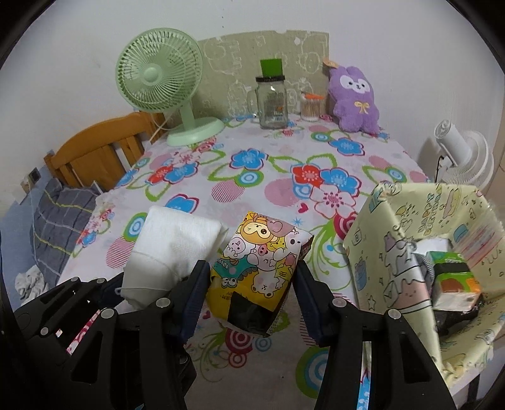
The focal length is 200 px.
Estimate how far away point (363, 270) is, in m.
0.146
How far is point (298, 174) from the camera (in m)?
0.311
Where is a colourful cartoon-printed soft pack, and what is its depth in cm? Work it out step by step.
Position in the image: (259, 268)
Edges: (218, 256), (289, 289)
Apparent size = √((289 − 218)² + (289 − 256)²) = 78 px
True size ≈ 4.7 cm
Distance = focal length × true size / apparent size = 200 × 4.7 / 78 = 12.1 cm
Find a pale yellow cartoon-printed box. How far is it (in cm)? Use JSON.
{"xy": [379, 252], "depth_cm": 11.9}
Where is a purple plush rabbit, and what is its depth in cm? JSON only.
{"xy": [353, 98], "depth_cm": 37.8}
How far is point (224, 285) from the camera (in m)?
0.108
